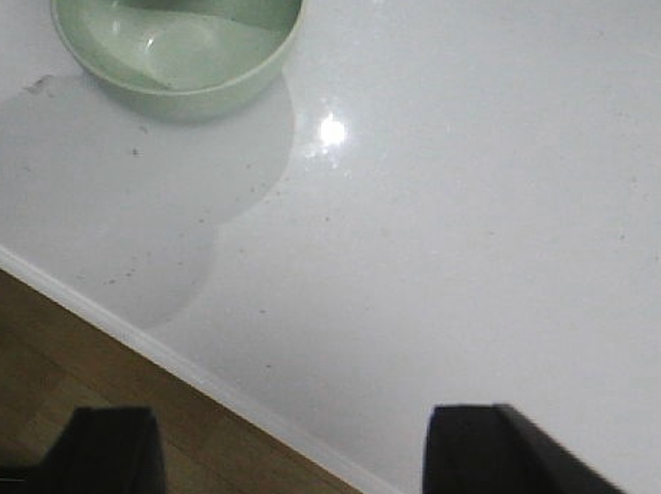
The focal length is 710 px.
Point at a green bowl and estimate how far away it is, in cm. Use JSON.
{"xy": [180, 18], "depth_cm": 44.1}
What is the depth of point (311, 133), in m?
0.412
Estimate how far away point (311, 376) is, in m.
0.356
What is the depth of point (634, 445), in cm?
34.6
